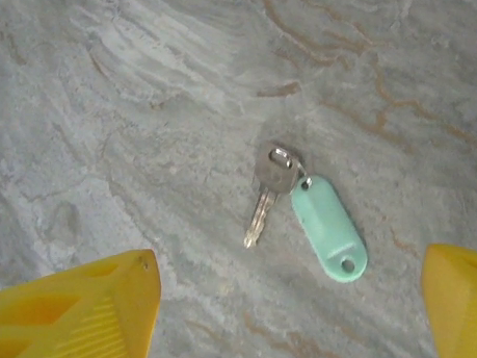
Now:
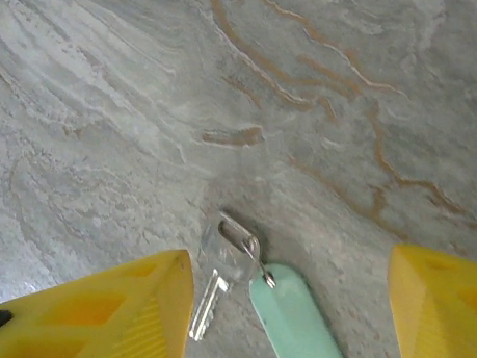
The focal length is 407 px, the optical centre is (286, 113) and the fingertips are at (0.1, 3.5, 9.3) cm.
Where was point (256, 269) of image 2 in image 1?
[296, 182]
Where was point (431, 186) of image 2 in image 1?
[414, 104]
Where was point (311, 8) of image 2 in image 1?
[331, 0]
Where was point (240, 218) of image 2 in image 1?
[284, 147]
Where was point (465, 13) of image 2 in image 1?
out of view
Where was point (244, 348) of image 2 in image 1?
[287, 247]
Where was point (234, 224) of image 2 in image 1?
[279, 152]
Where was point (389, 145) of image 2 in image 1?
[385, 80]
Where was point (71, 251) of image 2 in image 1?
[150, 197]
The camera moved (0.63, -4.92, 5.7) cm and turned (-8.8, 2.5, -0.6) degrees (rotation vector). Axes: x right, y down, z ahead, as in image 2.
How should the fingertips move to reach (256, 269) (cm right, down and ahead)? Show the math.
Same point in image 1: (296, 182)
Lens distortion: small
With the camera's turn undone = (296, 182) rotated by (8.8, -2.5, 0.6) degrees = (278, 119)
Parallax in y = 119 − 269 = -150 px
Pixels from centre = 119 − 113 = 6 px
Depth = (focal length × move down − pixels from centre × move ahead) ÷ parallax = (407 × (-4.92) − 6 × 5.7) ÷ (-150) = (-2002.44 − 34.2) ÷ (-150) = -2036.64 ÷ (-150) = 13.6 cm
Right of the camera = (x − centre x) × depth ÷ focal length = (256 − 286) × 13.6 ÷ 407 = -1.0 cm
Down from the camera = (y − centre y) × depth ÷ focal length = (269 − 113) × 13.6 ÷ 407 = 5.2 cm
Offset = (right, down, depth) − fingertips = (-1.0, 5.2, 13.6) − (0.1, 3.5, 9.3) = (-1.1, 1.7, 4.3) cm
If I closed now, would that point be between the fingertips? no
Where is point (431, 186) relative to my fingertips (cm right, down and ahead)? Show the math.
Same point in image 1: (414, 104)
Lens distortion: small
With the camera's turn undone = (414, 104) rotated by (8.8, -2.5, 0.6) degrees = (397, 43)
Parallax in y = 43 − 186 = -143 px
Pixels from centre = 43 − 113 = -70 px
Depth = (focal length × move down − pixels from centre × move ahead) ÷ parallax = (407 × (-4.92) − (-70) × 5.7) ÷ (-143) = (-2002.44 − (-399)) ÷ (-143) = -1603.44 ÷ (-143) = 11.2 cm
Right of the camera = (x − centre x) × depth ÷ focal length = (431 − 286) × 11.2 ÷ 407 = 4.0 cm
Down from the camera = (y − centre y) × depth ÷ focal length = (186 − 113) × 11.2 ÷ 407 = 2.0 cm
Offset = (right, down, depth) − fingertips = (4.0, 2.0, 11.2) − (0.1, 3.5, 9.3) = (3.9, -1.5, 1.9) cm
If I closed now, would that point be between the fingertips? no
